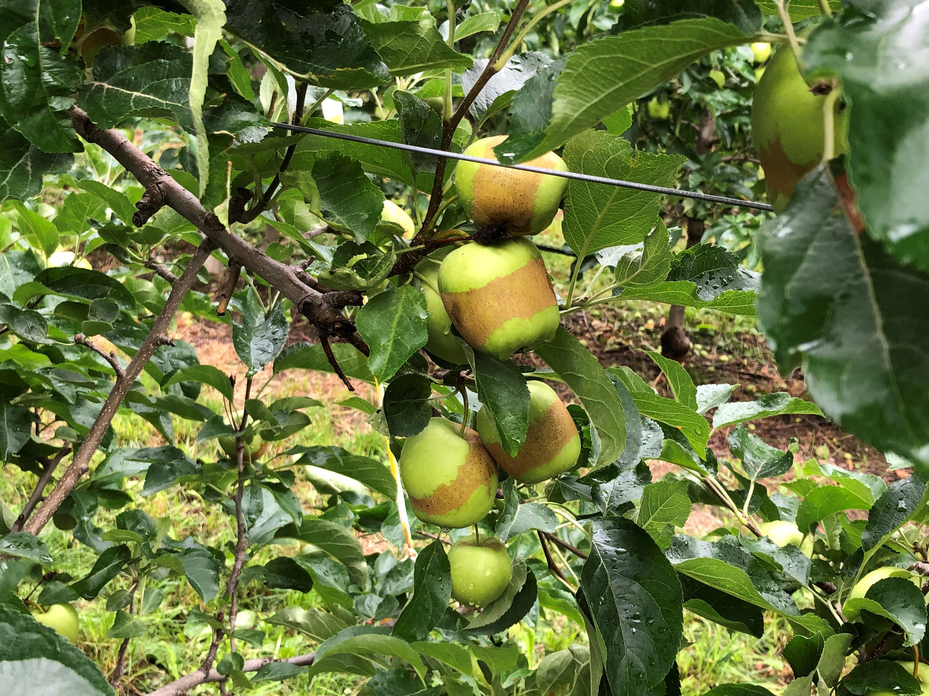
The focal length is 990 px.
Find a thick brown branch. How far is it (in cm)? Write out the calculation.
Pixel: (119, 393)
Edges: (35, 532), (211, 242)
Apparent size = sqrt((211 - 35)^2 + (532 - 242)^2) = 339 px
Real size: about 23.1 cm
Distance = focal length * real size / apparent size = 990 * 23.1 / 339 = 67.5 cm
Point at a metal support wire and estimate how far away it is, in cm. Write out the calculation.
Pixel: (528, 168)
Edges: (271, 123), (773, 209)
Apparent size = sqrt((773 - 271)^2 + (209 - 123)^2) = 509 px
Real size: about 25.3 cm
Distance = focal length * real size / apparent size = 990 * 25.3 / 509 = 49.2 cm
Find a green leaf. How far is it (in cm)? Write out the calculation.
Pixel: (627, 71)
Edges: (523, 157), (718, 20)
Apparent size = sqrt((718 - 523)^2 + (157 - 20)^2) = 238 px
Real size: about 9.0 cm
Distance = focal length * real size / apparent size = 990 * 9.0 / 238 = 37.4 cm
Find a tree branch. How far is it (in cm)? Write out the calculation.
Pixel: (220, 232)
Edges: (69, 109), (368, 352)
Apparent size = sqrt((368 - 69)^2 + (352 - 109)^2) = 385 px
Real size: about 23.8 cm
Distance = focal length * real size / apparent size = 990 * 23.8 / 385 = 61.2 cm
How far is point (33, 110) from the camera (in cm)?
48.4
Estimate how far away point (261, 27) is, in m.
0.50
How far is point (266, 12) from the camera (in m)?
0.50
